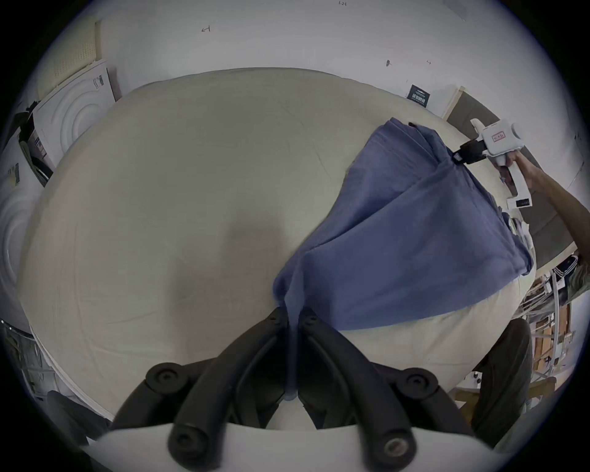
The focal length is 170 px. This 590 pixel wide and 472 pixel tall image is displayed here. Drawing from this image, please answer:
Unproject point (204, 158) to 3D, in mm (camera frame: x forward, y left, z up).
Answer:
(184, 113, 98)

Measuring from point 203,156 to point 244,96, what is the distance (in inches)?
9.92

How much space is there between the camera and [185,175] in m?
0.169

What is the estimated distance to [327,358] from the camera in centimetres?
6.3

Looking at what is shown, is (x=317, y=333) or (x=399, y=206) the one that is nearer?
(x=317, y=333)

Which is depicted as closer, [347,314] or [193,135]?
[347,314]

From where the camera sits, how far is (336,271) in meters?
0.157

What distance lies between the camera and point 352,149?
0.767 feet

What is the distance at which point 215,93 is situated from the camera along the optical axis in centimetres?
31.3

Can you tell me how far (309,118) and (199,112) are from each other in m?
0.216

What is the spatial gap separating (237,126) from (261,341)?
28.0cm

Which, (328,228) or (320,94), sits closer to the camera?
(328,228)

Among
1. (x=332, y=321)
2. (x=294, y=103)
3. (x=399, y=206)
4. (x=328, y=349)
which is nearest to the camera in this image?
(x=328, y=349)

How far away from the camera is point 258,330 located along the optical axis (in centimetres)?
8.1

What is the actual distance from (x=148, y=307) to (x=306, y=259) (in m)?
0.162

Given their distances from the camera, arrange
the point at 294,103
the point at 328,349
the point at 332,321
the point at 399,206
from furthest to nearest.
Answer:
the point at 294,103 > the point at 399,206 > the point at 332,321 > the point at 328,349

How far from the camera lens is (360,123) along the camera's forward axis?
0.970ft

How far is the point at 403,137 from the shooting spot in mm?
255

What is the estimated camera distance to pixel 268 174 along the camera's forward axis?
0.184m

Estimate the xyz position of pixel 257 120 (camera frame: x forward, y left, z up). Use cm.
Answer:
(24.2, 6.3, 19.2)

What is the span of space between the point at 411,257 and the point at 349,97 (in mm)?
505

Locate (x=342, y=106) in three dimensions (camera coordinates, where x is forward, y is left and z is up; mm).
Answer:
(334, -113, 313)

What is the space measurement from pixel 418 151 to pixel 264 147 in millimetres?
279
